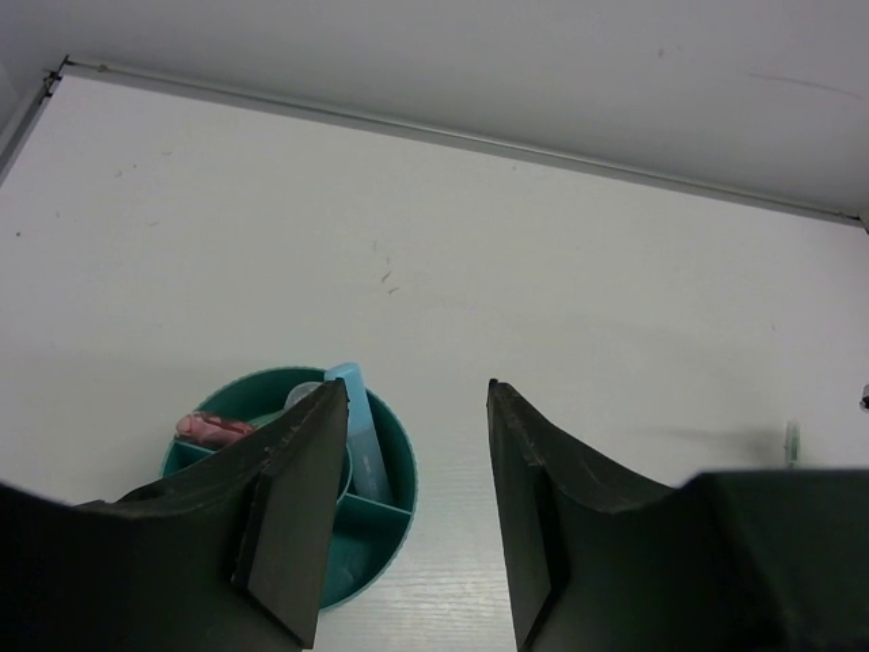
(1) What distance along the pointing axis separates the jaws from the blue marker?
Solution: Approx. 62 mm.
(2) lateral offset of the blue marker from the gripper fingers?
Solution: 36 mm to the left.
